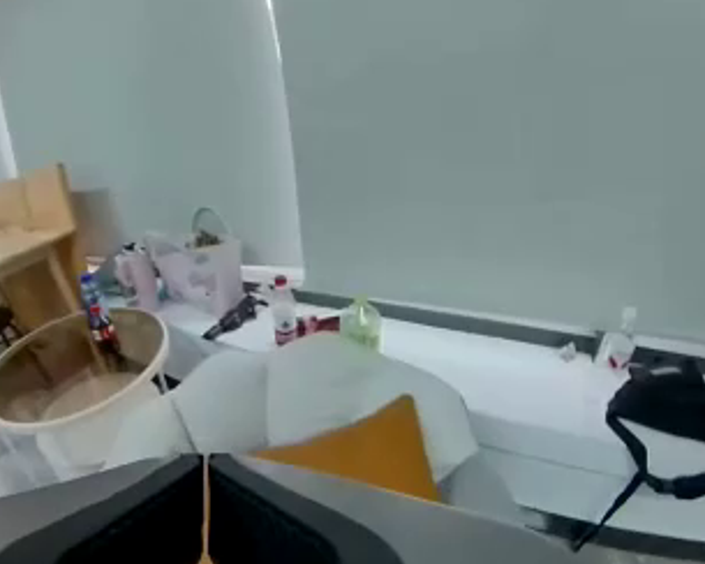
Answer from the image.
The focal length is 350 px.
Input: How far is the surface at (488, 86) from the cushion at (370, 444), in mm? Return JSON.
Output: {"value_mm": 702}
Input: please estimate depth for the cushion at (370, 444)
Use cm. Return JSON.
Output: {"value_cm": 56.5}
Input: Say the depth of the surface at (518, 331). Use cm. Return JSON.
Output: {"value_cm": 96.6}
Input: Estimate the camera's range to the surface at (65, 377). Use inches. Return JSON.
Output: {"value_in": 35.8}
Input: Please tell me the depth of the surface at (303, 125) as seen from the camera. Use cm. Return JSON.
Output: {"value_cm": 81.8}
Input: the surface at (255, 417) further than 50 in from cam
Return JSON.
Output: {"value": false}
